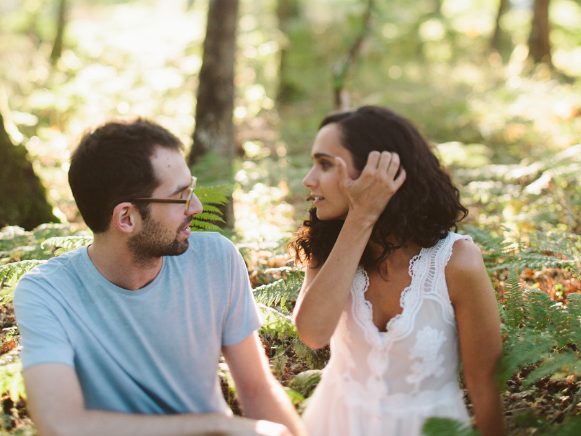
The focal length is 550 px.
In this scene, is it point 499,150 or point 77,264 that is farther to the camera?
point 499,150

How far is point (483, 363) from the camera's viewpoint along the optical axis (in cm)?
242

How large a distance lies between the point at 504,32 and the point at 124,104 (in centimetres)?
1394

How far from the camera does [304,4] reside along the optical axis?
16735 mm

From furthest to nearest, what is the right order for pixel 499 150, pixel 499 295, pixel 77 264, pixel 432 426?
pixel 499 150, pixel 499 295, pixel 77 264, pixel 432 426

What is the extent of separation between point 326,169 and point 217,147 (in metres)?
3.54

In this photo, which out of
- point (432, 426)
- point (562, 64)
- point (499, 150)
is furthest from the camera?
point (562, 64)

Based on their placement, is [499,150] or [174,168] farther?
[499,150]

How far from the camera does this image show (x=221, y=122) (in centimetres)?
594

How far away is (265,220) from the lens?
5.67 m

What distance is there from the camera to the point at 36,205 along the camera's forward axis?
561cm

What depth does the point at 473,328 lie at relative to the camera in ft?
7.93

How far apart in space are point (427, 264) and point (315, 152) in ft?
2.38

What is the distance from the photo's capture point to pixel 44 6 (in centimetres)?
1908

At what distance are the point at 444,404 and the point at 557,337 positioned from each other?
0.87m

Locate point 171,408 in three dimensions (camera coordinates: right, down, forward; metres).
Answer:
(-0.51, 0.81, 2.37)

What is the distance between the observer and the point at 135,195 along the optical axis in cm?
242

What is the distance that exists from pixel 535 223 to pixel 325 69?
1070 centimetres

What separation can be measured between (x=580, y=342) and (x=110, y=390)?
223cm

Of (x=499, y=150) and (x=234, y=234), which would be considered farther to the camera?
(x=499, y=150)

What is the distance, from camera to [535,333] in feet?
9.25

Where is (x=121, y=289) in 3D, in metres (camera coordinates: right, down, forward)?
(-0.74, 0.31, 2.36)

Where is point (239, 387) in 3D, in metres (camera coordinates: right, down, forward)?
(-0.23, 0.77, 2.53)
